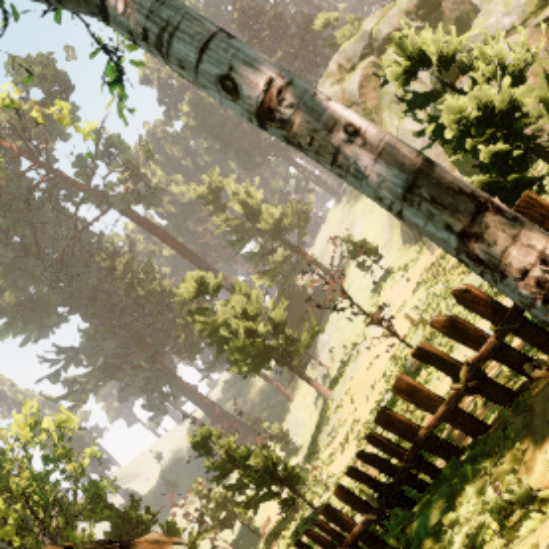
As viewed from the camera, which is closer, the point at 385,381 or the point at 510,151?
the point at 510,151

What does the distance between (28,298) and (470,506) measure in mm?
71993

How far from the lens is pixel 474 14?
33.8m

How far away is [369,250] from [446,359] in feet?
106

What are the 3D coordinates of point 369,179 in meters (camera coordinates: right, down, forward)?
(0.79, -0.74, 5.73)

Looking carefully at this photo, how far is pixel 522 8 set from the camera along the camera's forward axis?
23.4 metres

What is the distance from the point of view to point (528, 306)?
554 cm

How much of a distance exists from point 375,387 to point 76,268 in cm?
4780

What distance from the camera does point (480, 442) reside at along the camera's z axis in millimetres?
7181

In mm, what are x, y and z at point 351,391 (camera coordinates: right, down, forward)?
(4087, 6514, 33860)

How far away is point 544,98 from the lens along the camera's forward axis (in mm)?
7564

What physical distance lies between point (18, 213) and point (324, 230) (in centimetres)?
3428

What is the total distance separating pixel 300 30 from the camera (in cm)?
7039

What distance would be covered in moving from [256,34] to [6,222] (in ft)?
112

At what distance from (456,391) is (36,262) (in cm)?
7187

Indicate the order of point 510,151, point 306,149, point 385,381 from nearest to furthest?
point 306,149
point 510,151
point 385,381

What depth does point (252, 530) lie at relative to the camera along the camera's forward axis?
141 ft

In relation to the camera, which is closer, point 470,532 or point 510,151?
point 470,532

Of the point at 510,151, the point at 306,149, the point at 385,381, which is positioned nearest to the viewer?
the point at 306,149

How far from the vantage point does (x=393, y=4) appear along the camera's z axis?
41384 millimetres

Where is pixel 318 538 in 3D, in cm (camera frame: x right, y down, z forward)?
(72, 440, 995)

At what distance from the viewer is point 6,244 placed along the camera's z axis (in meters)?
66.6

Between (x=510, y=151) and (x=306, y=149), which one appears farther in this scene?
(x=510, y=151)
